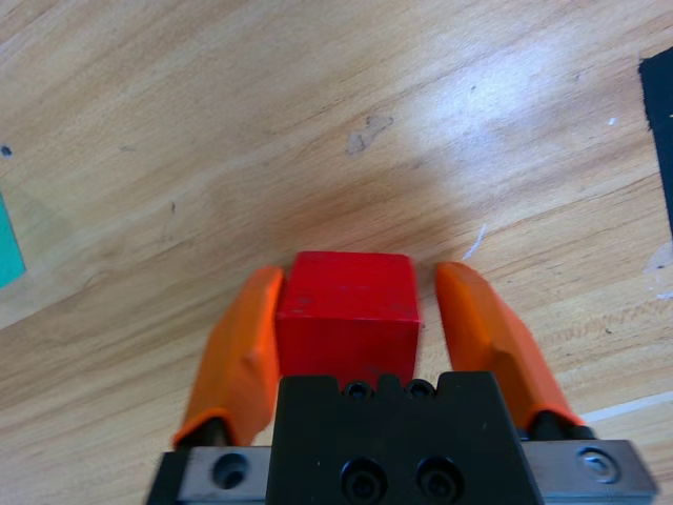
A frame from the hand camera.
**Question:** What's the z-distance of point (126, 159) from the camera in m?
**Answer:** 0.138 m

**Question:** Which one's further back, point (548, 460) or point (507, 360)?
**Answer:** Point (507, 360)

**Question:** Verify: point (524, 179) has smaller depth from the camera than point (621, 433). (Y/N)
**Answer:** Y

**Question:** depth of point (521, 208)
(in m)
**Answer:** 0.136 m

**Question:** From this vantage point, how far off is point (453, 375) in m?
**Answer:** 0.074 m

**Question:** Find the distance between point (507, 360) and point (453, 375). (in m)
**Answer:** 0.028 m

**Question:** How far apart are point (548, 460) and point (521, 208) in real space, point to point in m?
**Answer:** 0.087 m

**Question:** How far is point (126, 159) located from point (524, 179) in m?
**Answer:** 0.131 m

